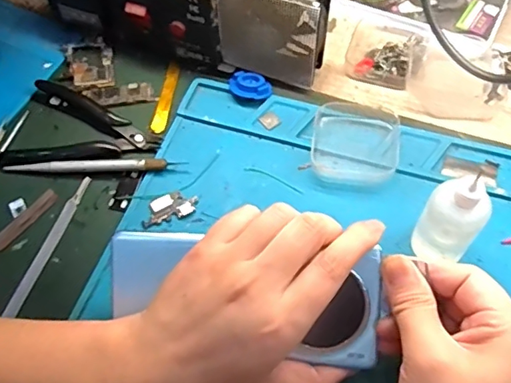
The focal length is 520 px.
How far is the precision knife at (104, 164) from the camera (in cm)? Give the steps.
Edge pixels: (2, 168), (184, 163)
Real span across the view ~ 14.2 cm
Apparent span = sqrt((184 - 2)**2 + (168 - 163)**2) = 182 px
Distance = focal length * real span / apparent span = 520 * 14.2 / 182 = 40.6 cm
